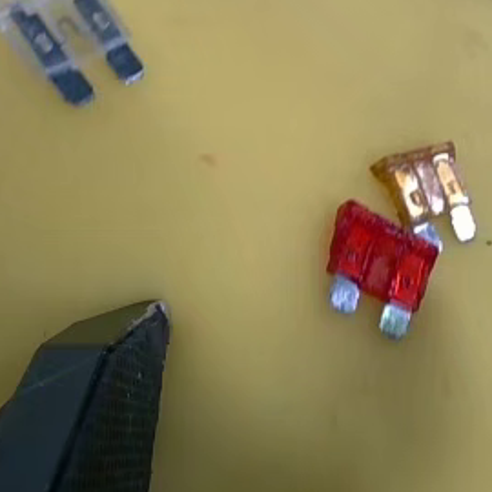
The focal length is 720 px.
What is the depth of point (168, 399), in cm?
9.6
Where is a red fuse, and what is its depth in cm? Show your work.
Position in the image: (381, 259)
Edge pixels: (330, 248), (423, 294)
Size in pixels = √((423 - 330)² + (294 - 248)²) = 104 px
True size ≈ 1.7 cm
Depth = focal length · true size / size in pixels = 720 · 1.7 / 104 = 11.8 cm
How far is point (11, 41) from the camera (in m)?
0.103
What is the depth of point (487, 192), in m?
0.144
